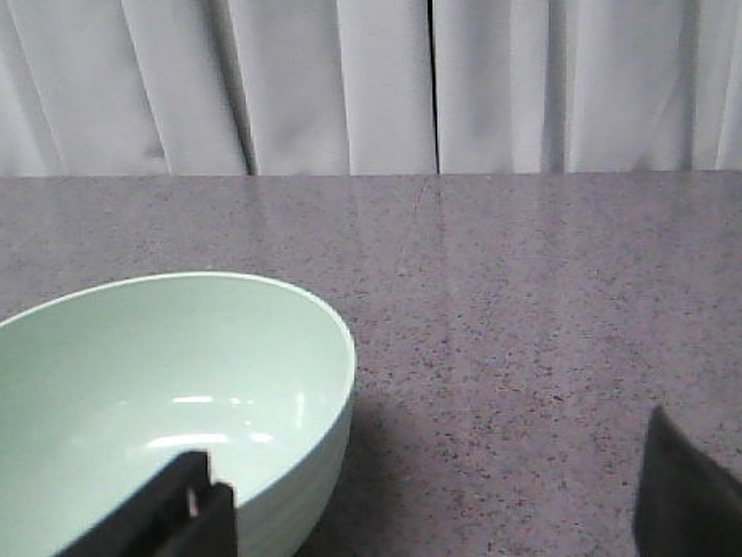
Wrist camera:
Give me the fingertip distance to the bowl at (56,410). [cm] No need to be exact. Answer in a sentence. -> The distance separating the bowl at (56,410) from the fingertips is 35 cm.
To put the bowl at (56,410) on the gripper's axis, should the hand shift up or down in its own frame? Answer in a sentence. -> To aim directly at the bowl at (56,410), the end effector must shift, in its own frame, down.
